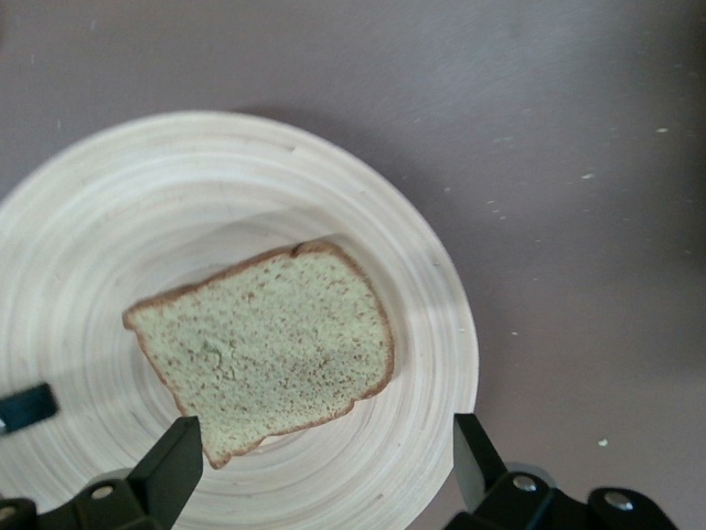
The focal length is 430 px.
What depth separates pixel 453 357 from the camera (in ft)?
0.83

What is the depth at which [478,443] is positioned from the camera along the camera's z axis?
0.410ft

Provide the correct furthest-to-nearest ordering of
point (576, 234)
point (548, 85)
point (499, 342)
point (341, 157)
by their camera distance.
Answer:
1. point (499, 342)
2. point (576, 234)
3. point (548, 85)
4. point (341, 157)

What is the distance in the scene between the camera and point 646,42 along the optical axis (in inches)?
9.20

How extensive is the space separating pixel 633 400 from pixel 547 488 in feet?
0.81

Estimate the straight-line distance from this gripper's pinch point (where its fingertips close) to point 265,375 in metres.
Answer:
0.10

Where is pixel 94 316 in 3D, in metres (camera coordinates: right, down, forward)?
(-0.159, 0.030, 0.258)

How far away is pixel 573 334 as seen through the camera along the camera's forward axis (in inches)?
11.17

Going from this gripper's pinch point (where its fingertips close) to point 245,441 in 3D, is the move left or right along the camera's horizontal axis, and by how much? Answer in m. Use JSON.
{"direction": "left", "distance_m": 0.058}

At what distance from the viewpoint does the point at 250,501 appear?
28.5 centimetres

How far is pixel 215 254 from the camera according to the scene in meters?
0.26

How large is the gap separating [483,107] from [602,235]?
0.11m

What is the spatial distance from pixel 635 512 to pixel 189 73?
278 mm

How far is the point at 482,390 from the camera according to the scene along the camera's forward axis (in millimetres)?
298

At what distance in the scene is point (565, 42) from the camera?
0.771 ft

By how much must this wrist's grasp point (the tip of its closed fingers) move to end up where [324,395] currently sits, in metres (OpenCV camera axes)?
(-0.008, 0.020, 0.100)

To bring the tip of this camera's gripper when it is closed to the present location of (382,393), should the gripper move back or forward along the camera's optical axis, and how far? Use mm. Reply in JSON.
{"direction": "forward", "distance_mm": 105}

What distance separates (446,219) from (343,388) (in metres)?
0.12

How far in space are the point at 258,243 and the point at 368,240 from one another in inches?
2.64

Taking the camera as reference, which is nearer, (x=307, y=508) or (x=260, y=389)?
(x=260, y=389)

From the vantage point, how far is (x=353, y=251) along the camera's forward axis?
0.25m

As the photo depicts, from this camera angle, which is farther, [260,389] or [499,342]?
[499,342]

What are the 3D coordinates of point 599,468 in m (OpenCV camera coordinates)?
(0.181, 0.150, 0.313)

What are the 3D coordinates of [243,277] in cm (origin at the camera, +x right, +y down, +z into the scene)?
(-6.5, 0.6, 24.8)

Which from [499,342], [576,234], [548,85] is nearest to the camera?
[548,85]

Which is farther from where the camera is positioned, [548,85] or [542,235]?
[542,235]

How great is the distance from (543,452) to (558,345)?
3.41 inches
